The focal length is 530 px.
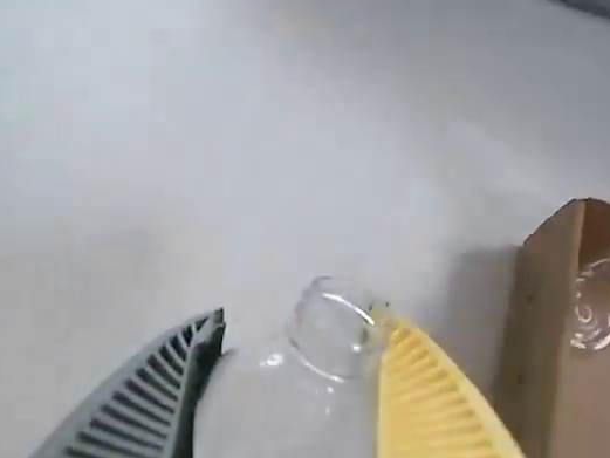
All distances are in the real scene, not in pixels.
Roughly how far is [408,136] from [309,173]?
69 mm

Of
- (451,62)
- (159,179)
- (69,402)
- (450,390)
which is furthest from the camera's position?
(451,62)

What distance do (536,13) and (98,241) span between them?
346 mm

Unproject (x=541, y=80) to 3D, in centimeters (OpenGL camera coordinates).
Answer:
(15.8, 10.0, -36.2)

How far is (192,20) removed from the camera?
0.344m

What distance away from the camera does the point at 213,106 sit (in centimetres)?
31.2

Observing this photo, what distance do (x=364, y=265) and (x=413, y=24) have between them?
0.192 meters

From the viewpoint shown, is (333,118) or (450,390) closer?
(450,390)

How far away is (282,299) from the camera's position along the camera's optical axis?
0.859ft

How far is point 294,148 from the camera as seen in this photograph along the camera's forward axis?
1.004ft

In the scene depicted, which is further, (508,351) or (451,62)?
(451,62)

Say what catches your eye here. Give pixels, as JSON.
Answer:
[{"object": "clear open bottle", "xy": [335, 319]}]

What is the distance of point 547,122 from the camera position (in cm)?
34.4

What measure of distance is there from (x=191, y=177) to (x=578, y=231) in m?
0.191

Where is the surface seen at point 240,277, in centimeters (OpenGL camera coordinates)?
(-3.2, -2.4, -26.4)

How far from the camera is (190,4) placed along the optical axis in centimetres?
35.2

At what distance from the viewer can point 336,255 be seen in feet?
0.910

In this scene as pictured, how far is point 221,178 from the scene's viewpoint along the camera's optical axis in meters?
0.289
